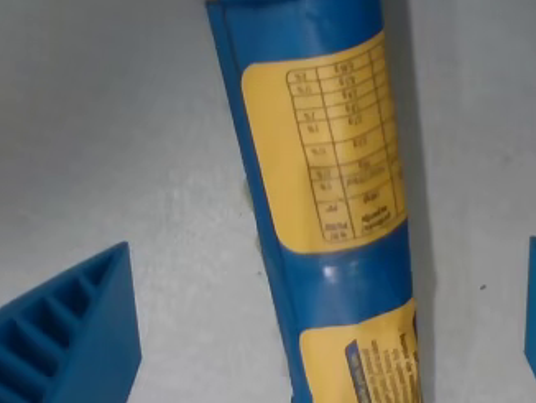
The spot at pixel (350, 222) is 1 inch above the table.
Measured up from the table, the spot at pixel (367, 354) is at 1 inch.
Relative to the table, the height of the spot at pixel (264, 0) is 1 inch.
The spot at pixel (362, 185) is 1 inch above the table.
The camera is 10 inches above the table.
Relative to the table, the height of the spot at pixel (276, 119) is 1 inch.
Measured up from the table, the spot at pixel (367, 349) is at 1 inch.
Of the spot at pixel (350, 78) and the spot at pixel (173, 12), the spot at pixel (350, 78) is higher.
